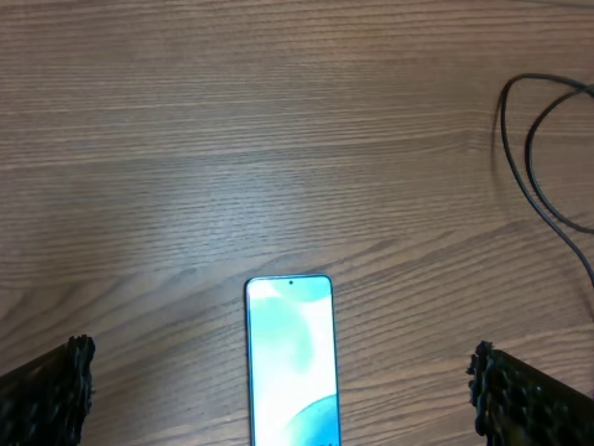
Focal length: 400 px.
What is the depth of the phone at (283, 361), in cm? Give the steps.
Real size ≈ 7.4 cm
Opposite edges: (249, 363), (336, 359)
Size in pixels = √((336 − 249)² + (363 − 359)²) = 87 px
Depth = focal length × real size / size in pixels = 400 × 7.4 / 87 = 34.0 cm
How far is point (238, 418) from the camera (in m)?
0.32
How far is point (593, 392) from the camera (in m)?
0.43
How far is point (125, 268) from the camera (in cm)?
30.9
